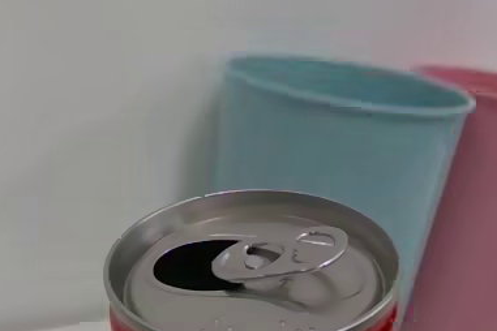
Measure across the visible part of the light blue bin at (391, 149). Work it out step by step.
Real size: about 14.3 cm
Edge pixels: (221, 128), (437, 201)
Size in pixels = sqrt((437 - 221)^2 + (201 - 128)^2) = 228 px
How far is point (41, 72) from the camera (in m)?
0.338
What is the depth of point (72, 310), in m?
0.416
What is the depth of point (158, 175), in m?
0.402
